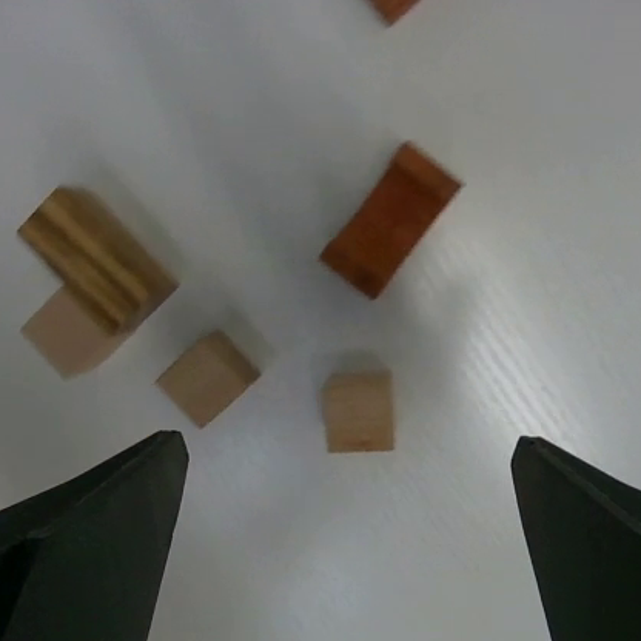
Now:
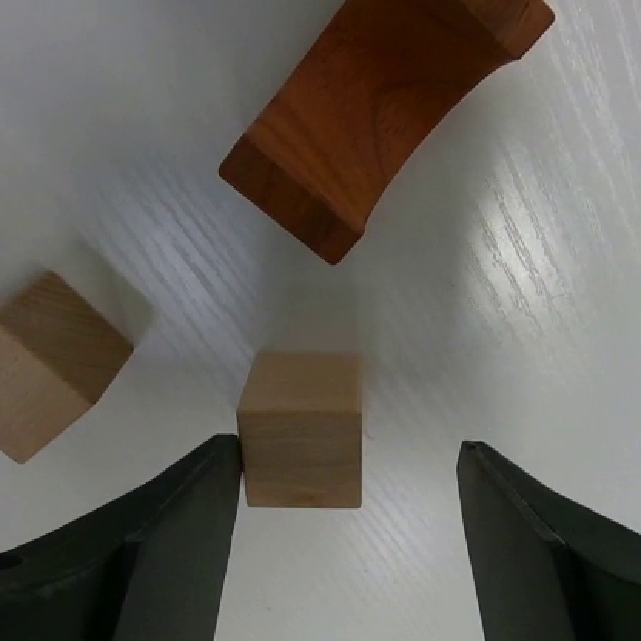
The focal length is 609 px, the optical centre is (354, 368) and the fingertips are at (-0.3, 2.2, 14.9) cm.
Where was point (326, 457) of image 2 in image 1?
[373, 414]
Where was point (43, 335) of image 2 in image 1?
[221, 353]
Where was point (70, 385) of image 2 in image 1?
[237, 375]
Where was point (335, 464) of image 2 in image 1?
[378, 419]
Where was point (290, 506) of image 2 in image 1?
[353, 450]
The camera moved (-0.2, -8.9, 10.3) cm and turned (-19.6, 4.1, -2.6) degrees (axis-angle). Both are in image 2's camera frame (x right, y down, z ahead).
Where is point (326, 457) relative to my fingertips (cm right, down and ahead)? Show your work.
Match in image 1: (373, 414)
Lens distortion: small
Corrected for the turn = (373, 414) rotated by (19.6, -4.1, 2.6) degrees = (332, 201)
Disparity in y = 201 - 457 = -256 px
Pixels from centre = 201 - 368 = -167 px
Depth = (focal length * move down - pixels from centre * move ahead) / disparity = (609 * (-8.9) - (-167) * 10.3) / (-256) = (-5420.1 - (-1720.1)) / (-256) = -3700 / (-256) = 14.5 cm
Right of the camera = (x - centre x) * depth / focal length = (326 - 354) * 14.5 / 609 = -0.7 cm
Down from the camera = (y - centre y) * depth / focal length = (457 - 368) * 14.5 / 609 = 2.1 cm
From the fingertips = (right, down, depth) - fingertips = (-0.7, 2.1, 14.5) - (-0.3, 2.2, 14.9) = (-0.4, -0.1, -0.4) cm
If I closed now, would that point be between the fingertips? yes
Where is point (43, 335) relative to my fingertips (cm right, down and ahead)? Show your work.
Match in image 1: (221, 353)
Lens distortion: small
Corrected for the turn = (221, 353) rotated by (19.6, -4.1, 2.6) degrees = (168, 124)
Disparity in y = 124 - 335 = -211 px
Pixels from centre = 124 - 368 = -244 px
Depth = (focal length * move down - pixels from centre * move ahead) / disparity = (609 * (-8.9) - (-244) * 10.3) / (-211) = (-5420.1 - (-2513.2)) / (-211) = -2906.9 / (-211) = 13.8 cm
Right of the camera = (x - centre x) * depth / focal length = (43 - 354) * 13.8 / 609 = -7.0 cm
Down from the camera = (y - centre y) * depth / focal length = (335 - 368) * 13.8 / 609 = -0.7 cm
From the fingertips = (right, down, depth) - fingertips = (-7.0, -0.7, 13.8) - (-0.3, 2.2, 14.9) = (-6.7, -2.9, -1.1) cm
If I closed now, would that point be between the fingertips? no
